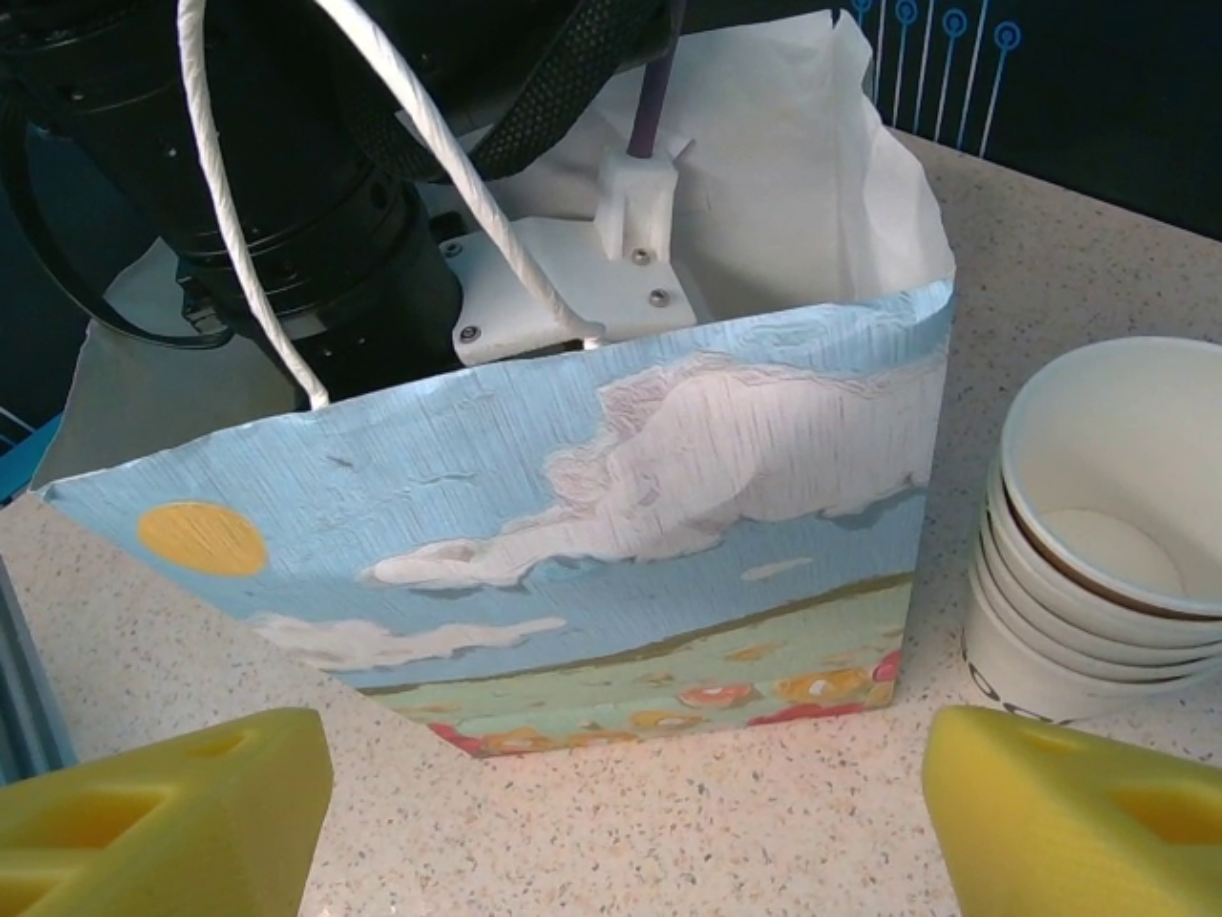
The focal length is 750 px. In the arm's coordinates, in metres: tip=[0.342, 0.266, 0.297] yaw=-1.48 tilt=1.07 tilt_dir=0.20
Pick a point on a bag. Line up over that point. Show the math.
Bag: at (652, 535)
Where the gripper would land: (760, 907)
Gap right in the image ≈ -0.007 m
Gap up in the image ≈ 0.070 m
Image right, in the arm's axes = (cos(yaw), sin(yaw)) = (cos(-1.48), sin(-1.48)) = (0.091, -0.996)
Image up, in the arm's axes = (-sin(yaw), cos(yaw)) = (0.996, 0.091)
Move = gap right · image right + gap up · image up = -0.007 · (0.091, -0.996) + 0.070 · (0.996, 0.091) = (0.069, 0.013) m
Goal = tip + move = (0.342, 0.266) + (0.069, 0.013) = (0.411, 0.279) m
Length of the move = √(0.069² + 0.013²) = 0.070 m
Lined up to begin with (within 0.02 m)? 0.070 ≥ 0.02, so no
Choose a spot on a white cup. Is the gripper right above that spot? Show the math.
White cup: at (1114, 430)
Where the gripper would land: (760, 907)
Gap right in the image ≈ 0.141 m
Gap up in the image ≈ 0.126 m
Image right, in the arm's axes = (cos(yaw), sin(yaw)) = (cos(-1.48), sin(-1.48)) = (0.091, -0.996)
Image up, in the arm's axes = (-sin(yaw), cos(yaw)) = (0.996, 0.091)
Move = gap right · image right + gap up · image up = 0.141 · (0.091, -0.996) + 0.126 · (0.996, 0.091) = (0.138, -0.129) m
Goal = tip + move = (0.342, 0.266) + (0.138, -0.129) = (0.480, 0.137) m
Length of the move = √(0.138² + (-0.129)²) = 0.189 m
Lined up (within 0.02 m)? 0.189 ≥ 0.02, so no
